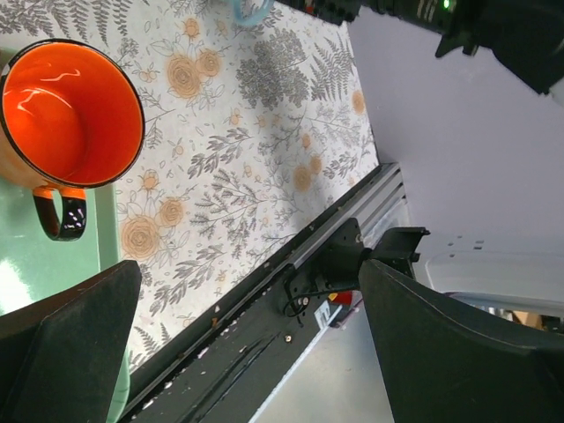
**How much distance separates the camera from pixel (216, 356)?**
About 0.413 m.

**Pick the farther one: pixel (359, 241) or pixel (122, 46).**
Pixel (359, 241).

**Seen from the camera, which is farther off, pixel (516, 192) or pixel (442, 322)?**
Pixel (516, 192).

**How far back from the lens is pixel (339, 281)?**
About 0.539 m.

